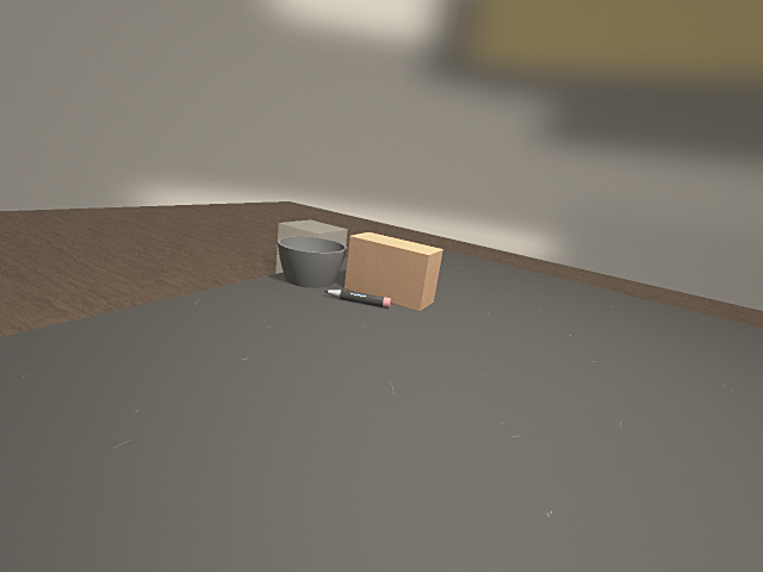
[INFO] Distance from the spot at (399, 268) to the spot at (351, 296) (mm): 92
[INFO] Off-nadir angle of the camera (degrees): 72
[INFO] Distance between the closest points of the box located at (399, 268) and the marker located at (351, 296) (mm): 18
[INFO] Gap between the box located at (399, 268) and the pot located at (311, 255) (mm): 10
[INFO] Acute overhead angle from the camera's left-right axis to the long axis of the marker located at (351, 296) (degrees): 11
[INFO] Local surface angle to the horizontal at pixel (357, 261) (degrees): 90
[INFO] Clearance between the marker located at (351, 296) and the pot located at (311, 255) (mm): 35
